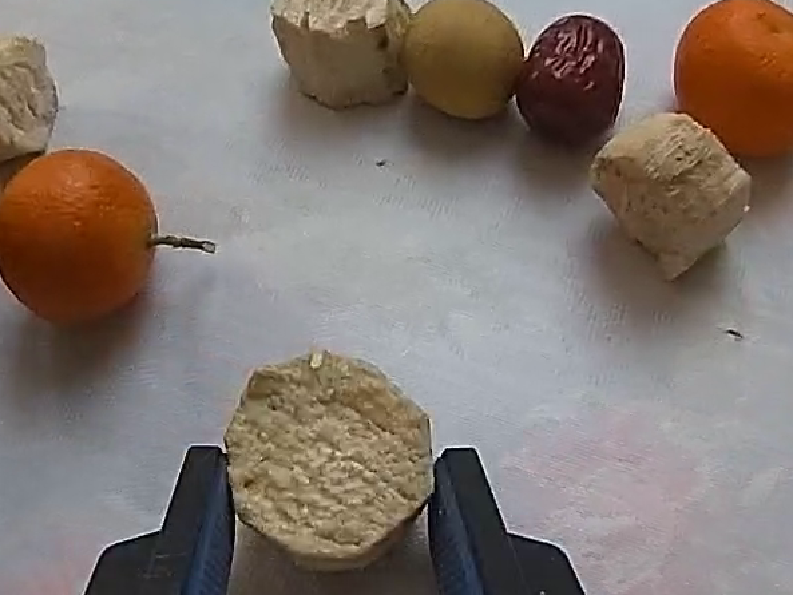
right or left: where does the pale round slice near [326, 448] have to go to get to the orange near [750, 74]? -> right
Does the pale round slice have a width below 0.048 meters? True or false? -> true
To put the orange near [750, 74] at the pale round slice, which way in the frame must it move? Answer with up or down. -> down
